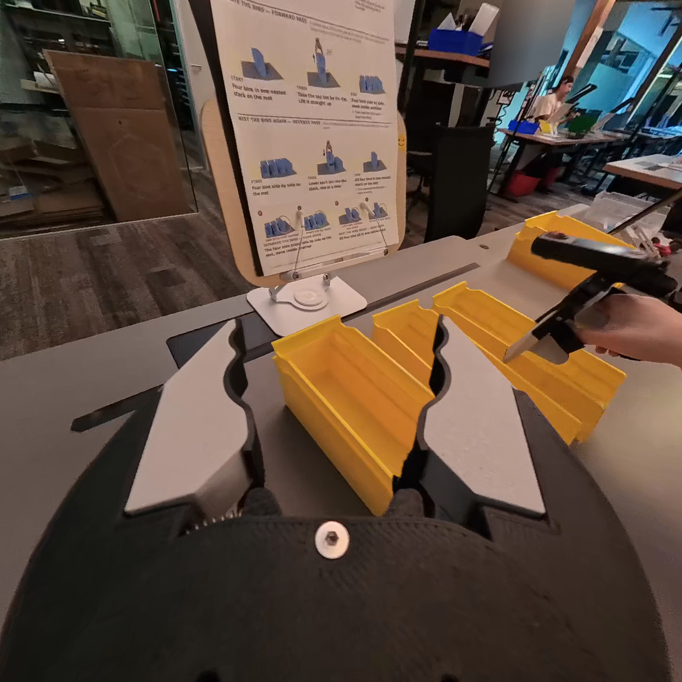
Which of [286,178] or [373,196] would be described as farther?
[373,196]

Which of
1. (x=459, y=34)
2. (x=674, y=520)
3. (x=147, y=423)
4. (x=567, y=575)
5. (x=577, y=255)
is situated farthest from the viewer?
(x=459, y=34)

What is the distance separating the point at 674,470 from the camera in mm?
429

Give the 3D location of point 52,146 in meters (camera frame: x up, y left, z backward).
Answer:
(1.468, 2.171, -2.155)

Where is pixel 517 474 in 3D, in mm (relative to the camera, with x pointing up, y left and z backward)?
(-30, -40, -64)

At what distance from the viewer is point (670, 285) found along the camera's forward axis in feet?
1.05

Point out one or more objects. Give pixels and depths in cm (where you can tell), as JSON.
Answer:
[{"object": "glass partition", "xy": [177, 111]}, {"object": "seated person", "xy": [553, 99], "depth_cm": 379.6}, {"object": "dark strip", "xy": [428, 283], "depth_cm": 73.7}, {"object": "black chair", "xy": [457, 177], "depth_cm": 109.9}, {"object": "smooth grey tabletop", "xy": [111, 369], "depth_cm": 43.4}, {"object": "printed instruction sheet", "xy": [313, 129], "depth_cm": 39.2}]

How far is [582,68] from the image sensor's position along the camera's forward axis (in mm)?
4653

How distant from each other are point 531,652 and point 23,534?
445 mm

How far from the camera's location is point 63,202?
2.09 metres

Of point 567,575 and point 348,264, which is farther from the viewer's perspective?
point 348,264

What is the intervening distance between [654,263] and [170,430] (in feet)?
1.54

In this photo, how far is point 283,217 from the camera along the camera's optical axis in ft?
1.33

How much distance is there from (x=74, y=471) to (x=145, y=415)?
1.240 ft

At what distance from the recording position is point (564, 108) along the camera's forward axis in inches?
140.88

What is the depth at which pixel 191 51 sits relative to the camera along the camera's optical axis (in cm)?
295.5

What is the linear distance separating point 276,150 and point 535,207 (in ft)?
15.04

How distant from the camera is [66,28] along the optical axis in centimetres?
351.5
